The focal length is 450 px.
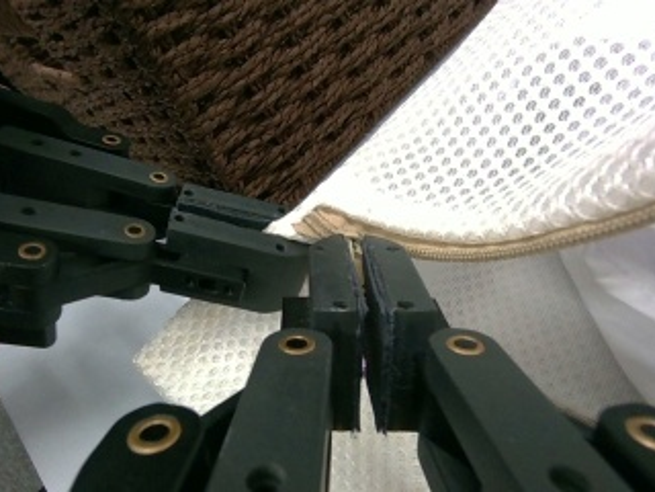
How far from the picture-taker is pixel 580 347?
5.13 inches

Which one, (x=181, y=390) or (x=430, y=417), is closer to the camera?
(x=430, y=417)

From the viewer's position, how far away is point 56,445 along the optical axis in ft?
0.539

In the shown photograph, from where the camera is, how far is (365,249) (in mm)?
96

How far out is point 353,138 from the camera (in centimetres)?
21.4

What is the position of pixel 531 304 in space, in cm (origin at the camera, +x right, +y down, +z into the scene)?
(6.4, 1.8, 14.2)

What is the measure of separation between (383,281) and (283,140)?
0.121 meters

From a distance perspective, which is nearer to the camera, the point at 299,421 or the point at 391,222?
the point at 299,421

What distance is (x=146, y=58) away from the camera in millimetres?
140

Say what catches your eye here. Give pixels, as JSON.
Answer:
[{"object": "beige zipper", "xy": [598, 232]}]

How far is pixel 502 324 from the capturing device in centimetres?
14.0

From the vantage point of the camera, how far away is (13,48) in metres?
0.231

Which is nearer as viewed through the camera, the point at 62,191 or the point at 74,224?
the point at 74,224

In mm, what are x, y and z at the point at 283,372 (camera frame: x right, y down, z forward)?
(-6, 18, 63)

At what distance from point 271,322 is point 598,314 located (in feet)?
0.314

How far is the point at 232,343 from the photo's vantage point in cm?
13.0

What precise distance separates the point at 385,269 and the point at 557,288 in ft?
0.277

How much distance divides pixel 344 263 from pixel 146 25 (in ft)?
0.340
